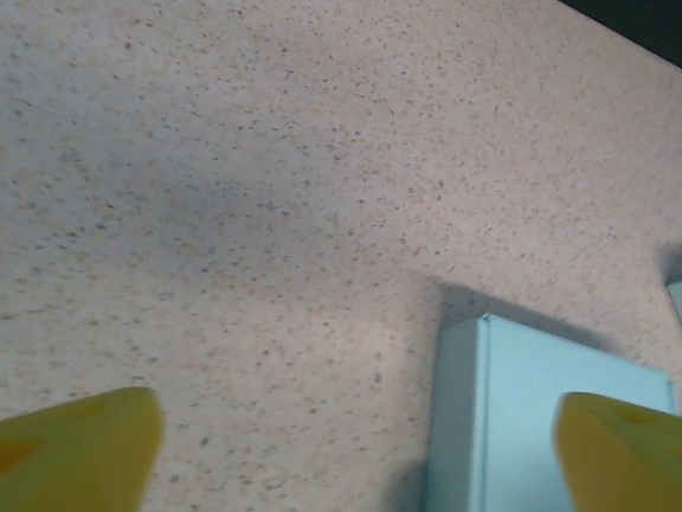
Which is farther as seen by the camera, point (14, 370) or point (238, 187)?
point (238, 187)

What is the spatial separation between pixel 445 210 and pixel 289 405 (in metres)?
0.165

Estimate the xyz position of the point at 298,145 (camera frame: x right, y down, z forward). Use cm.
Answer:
(-2.6, -6.8, 28.4)

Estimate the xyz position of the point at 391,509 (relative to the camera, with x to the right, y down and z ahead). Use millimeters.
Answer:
(26, 129, 237)

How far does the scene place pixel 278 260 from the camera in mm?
255

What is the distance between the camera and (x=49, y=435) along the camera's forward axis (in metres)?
0.072

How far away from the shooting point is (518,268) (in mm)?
323

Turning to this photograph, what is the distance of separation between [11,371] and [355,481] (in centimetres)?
16.4

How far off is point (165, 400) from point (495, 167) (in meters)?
0.273

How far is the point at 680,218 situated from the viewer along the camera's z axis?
1.393 ft

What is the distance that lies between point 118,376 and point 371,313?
0.132 m

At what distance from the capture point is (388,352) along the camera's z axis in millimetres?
264

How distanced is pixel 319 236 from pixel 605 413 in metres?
0.204

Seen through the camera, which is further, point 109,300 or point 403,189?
point 403,189

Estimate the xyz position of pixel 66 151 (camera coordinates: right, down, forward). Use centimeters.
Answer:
(-13.7, -5.2, 22.9)

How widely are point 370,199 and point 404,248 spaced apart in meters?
0.038

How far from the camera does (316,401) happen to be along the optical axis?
0.239 metres

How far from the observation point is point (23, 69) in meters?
0.233

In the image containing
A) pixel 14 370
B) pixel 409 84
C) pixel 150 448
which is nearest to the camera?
pixel 150 448

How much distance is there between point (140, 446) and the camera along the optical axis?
0.088 m

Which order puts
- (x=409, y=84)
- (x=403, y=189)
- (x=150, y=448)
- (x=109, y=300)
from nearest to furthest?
(x=150, y=448) → (x=109, y=300) → (x=403, y=189) → (x=409, y=84)

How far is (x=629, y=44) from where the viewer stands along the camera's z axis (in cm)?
49.4

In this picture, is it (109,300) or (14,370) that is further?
(109,300)
